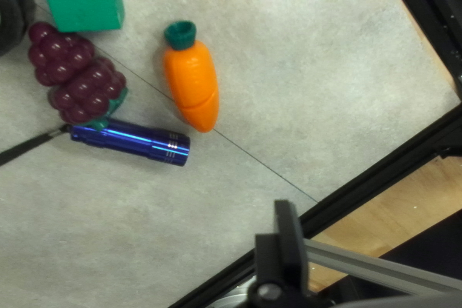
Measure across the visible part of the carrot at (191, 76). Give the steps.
Physical span ≈ 3.4 cm
Opposite edges: (166, 83), (215, 71)
Span in the image = sqrt((215 - 166)^2 + (83 - 71)^2) = 50 px
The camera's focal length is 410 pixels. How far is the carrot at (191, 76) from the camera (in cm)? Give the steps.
Depth = focal length * physical span / span in the image = 410 * 3.4 / 50 = 27.9 cm
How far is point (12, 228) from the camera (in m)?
0.39
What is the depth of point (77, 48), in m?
0.25
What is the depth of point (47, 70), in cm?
24.8
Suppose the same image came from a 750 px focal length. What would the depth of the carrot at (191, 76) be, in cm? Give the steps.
Depth = focal length * physical span / span in the image = 750 * 3.4 / 50 = 51.0 cm
